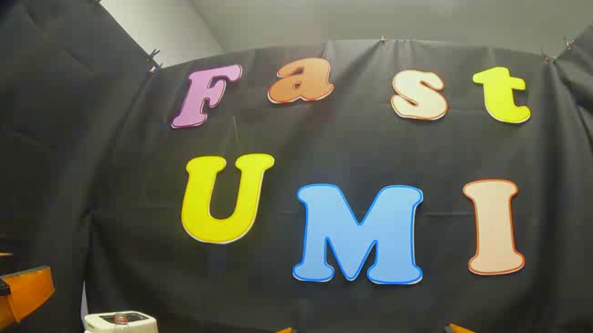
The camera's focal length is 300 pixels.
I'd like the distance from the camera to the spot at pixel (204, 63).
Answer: 127.3 cm
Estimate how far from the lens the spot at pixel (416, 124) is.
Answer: 82.6 cm
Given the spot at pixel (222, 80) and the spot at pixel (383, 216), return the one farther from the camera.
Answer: the spot at pixel (222, 80)
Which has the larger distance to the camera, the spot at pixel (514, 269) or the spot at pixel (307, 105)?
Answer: the spot at pixel (307, 105)
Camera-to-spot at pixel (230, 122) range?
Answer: 104.8 cm
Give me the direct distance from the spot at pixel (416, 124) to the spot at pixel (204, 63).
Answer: 101.0 cm
